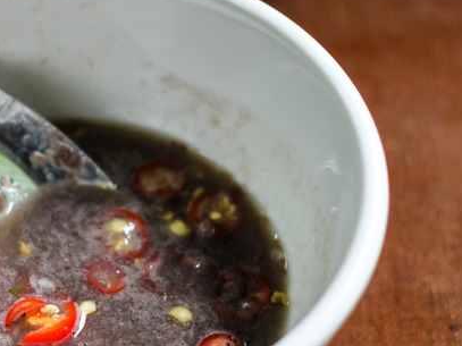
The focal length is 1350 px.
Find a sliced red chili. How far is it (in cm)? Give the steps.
Location: (43, 322)
Opposite edges: (6, 319), (75, 325)
Apparent size = √((75 − 6)² + (325 − 319)²) = 69 px
True size ≈ 1.2 cm
Distance from the camera = focal length × true size / apparent size = 1350 × 1.2 / 69 = 23.5 cm
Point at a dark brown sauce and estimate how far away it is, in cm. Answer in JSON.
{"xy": [65, 278], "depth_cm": 23.4}
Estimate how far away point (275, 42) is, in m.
0.228
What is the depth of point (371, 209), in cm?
20.2
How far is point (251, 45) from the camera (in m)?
0.235
